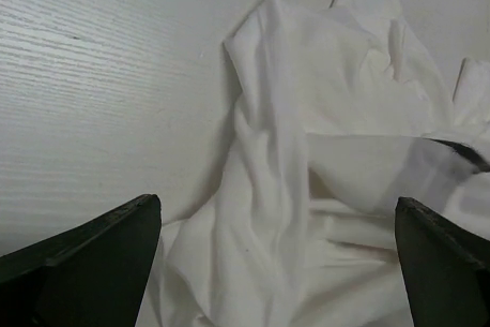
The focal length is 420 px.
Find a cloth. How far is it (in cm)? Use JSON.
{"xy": [288, 256], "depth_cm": 29.1}
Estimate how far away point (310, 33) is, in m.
0.333
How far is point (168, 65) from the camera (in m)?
0.275
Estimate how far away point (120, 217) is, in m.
0.119
